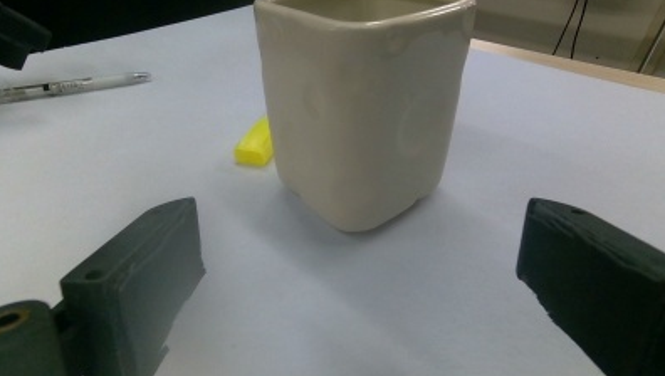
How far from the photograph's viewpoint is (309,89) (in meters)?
0.150

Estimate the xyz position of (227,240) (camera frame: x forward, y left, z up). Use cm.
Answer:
(19.5, 5.6, -2.8)

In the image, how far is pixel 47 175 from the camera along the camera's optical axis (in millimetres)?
248

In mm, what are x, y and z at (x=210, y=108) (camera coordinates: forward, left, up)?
(320, 107, 70)

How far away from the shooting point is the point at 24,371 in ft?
0.164

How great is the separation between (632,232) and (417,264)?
116 millimetres

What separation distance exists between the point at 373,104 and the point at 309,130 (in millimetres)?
33

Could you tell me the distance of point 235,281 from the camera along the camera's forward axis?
17.4 cm

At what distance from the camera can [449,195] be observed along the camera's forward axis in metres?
0.219

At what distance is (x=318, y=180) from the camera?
177 millimetres

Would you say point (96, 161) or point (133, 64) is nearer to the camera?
point (96, 161)

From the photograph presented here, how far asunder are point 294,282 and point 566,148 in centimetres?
21.0

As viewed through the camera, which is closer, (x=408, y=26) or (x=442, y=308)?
(x=408, y=26)

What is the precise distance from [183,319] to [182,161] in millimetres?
130

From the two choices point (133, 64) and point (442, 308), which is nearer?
point (442, 308)

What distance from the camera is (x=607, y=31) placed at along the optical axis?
1180 mm

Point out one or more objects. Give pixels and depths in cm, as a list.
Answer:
- cream square cup [360, 106]: 14.2 cm
- pen [61, 88]: 35.5 cm
- yellow highlighter [257, 143]: 24.6 cm

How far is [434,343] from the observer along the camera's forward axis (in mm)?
147
